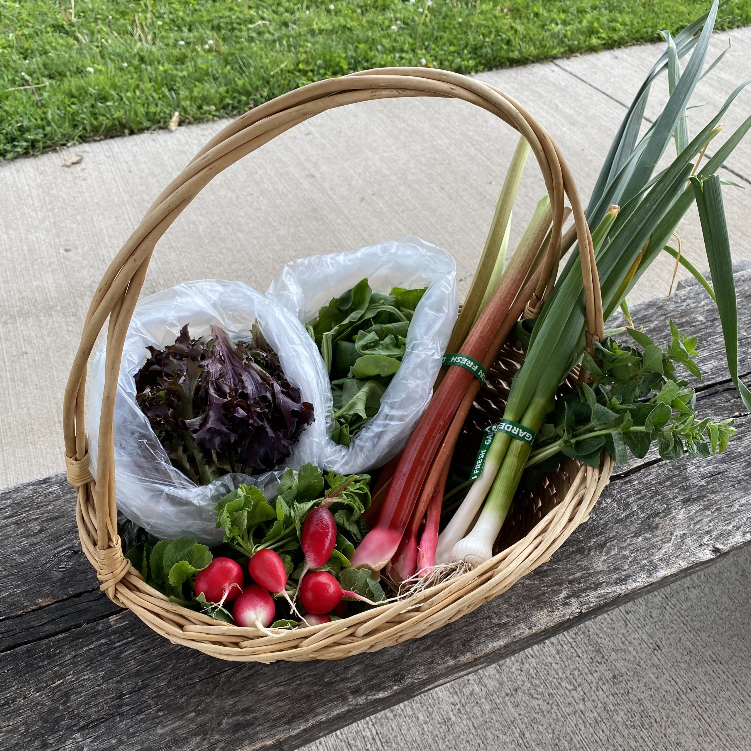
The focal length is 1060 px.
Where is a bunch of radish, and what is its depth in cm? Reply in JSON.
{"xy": [275, 578], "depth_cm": 75.4}
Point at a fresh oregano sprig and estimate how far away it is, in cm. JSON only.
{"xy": [632, 408], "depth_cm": 81.4}
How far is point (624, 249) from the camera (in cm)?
84.9
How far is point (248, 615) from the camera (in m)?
0.74
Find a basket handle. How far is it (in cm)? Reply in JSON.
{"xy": [198, 176], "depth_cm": 70.3}
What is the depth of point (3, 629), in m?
0.80
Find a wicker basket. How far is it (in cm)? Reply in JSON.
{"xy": [118, 307], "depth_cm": 71.7}
